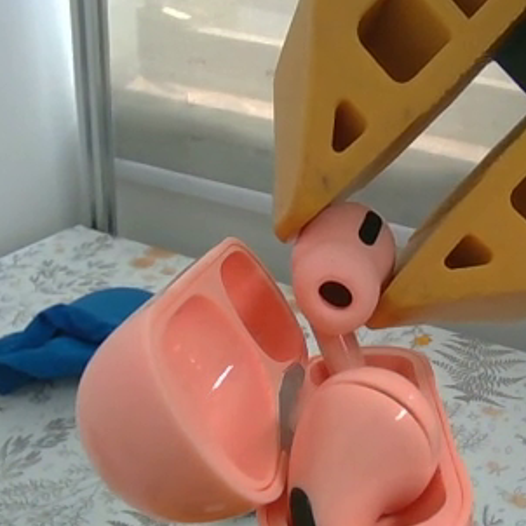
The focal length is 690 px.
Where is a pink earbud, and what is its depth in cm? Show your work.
Location: (343, 256)
Endpoints: (293, 270), (378, 299)
Size in pixels = √((378 - 293)² + (299 - 270)²) = 90 px
Physical size ≈ 1.2 cm
Distance = focal length · physical size / size in pixels = 690 · 1.2 / 90 = 9.2 cm
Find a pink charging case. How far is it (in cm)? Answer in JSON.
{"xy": [182, 387], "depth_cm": 6.0}
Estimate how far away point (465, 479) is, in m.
0.069
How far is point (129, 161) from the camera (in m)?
0.939
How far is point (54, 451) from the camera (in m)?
0.518
